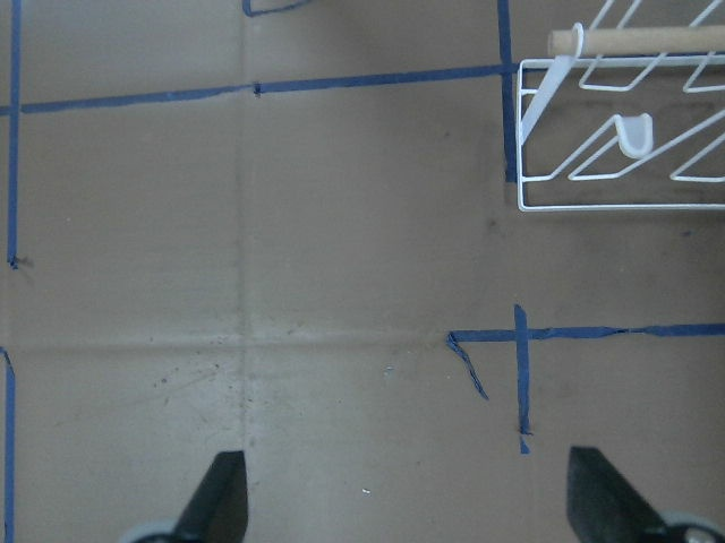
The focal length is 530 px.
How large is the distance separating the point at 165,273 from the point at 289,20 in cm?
26.9

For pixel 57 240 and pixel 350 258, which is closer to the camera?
pixel 350 258

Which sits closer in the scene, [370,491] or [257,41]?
[370,491]

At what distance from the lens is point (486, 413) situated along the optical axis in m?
0.462

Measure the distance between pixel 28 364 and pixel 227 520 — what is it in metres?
0.488

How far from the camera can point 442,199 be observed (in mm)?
477

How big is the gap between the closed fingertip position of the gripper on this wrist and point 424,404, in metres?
0.316

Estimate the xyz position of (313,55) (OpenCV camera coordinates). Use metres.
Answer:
(-0.049, -0.205, 0.500)

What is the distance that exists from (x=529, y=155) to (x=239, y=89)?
279mm

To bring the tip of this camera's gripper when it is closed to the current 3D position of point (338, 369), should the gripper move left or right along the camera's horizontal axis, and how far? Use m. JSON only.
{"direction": "left", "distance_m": 0.036}

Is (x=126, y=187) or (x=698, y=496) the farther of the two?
(x=126, y=187)

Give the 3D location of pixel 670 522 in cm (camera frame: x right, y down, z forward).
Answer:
(25.5, 21.0, 43.8)

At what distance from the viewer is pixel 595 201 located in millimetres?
462

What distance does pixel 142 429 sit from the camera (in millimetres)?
495

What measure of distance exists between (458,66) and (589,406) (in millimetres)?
325

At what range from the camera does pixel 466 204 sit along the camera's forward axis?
47.5 centimetres

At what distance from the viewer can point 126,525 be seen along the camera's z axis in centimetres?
49.1

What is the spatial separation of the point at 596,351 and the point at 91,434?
47.1cm

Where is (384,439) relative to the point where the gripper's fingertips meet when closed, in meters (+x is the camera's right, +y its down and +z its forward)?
(0.006, 0.092, 0.310)

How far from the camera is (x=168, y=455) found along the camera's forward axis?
0.491m

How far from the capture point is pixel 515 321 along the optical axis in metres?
0.463

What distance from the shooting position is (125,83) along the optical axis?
1.707ft

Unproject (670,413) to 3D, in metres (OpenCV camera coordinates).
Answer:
(0.258, 0.120, 0.444)

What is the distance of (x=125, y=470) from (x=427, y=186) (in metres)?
0.388

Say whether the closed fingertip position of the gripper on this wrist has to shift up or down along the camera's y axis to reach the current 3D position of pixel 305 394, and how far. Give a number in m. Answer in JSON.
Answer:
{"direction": "down", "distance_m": 0.054}
